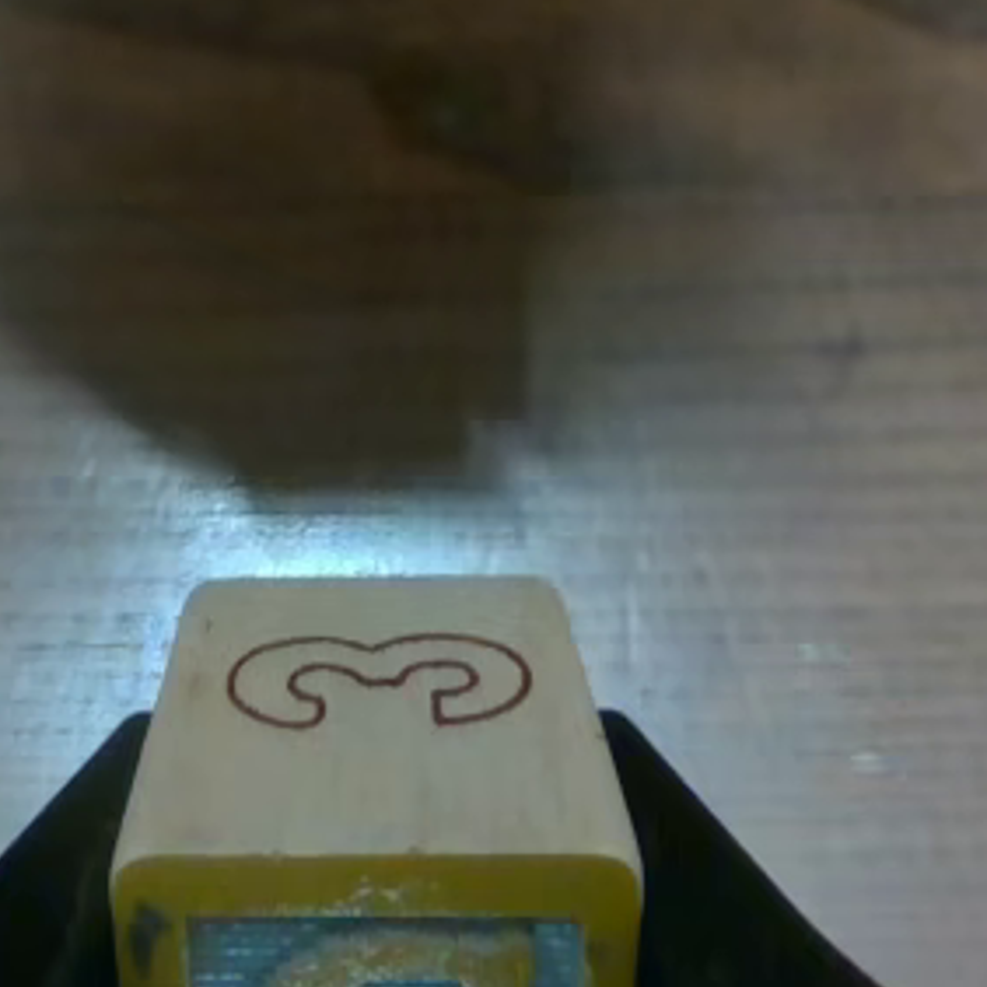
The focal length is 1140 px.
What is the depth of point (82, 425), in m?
0.117
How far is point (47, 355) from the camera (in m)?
0.114
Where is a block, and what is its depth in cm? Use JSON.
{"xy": [372, 862], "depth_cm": 6.7}
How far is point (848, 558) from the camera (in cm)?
12.4
